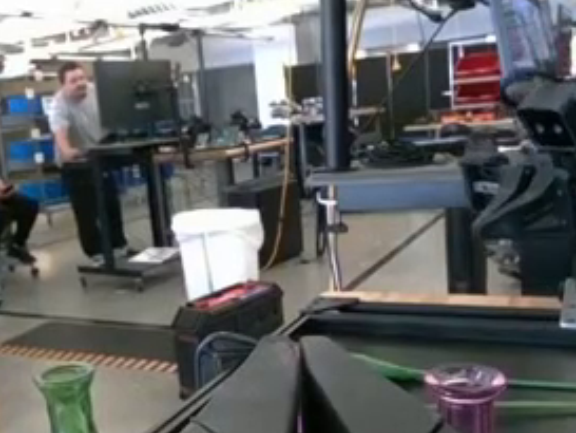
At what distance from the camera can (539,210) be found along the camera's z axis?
1.899 feet

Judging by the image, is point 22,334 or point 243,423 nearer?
point 243,423

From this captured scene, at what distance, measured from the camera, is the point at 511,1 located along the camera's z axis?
110.0 cm

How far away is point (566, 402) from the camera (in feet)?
1.937

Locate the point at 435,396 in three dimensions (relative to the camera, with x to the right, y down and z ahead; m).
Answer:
(0.065, 0.080, 0.306)

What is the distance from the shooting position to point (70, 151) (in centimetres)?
431.4

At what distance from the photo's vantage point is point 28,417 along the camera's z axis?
2.549m

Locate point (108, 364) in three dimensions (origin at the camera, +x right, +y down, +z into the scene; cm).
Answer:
(-80.5, 66.2, 298.1)

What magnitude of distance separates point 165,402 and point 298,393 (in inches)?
103.12

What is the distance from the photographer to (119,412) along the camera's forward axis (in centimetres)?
249.3

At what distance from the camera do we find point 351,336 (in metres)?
0.791

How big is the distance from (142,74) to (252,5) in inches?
73.05

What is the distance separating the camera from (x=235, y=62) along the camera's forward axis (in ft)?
18.767

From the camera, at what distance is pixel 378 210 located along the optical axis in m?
1.183

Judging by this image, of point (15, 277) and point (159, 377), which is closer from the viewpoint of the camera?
point (159, 377)

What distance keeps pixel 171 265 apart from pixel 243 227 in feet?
4.388

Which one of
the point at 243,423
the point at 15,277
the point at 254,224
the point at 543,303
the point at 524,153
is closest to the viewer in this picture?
the point at 243,423

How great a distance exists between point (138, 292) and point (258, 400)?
411.3 centimetres

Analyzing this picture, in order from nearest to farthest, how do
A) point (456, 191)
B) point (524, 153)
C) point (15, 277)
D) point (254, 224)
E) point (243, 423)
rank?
1. point (243, 423)
2. point (524, 153)
3. point (456, 191)
4. point (254, 224)
5. point (15, 277)

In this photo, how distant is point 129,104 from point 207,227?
1.328m

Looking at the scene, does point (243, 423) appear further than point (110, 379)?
No

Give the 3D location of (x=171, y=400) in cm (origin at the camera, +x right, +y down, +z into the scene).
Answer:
(-44.7, 70.3, 256.3)

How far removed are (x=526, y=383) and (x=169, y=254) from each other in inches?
156.63
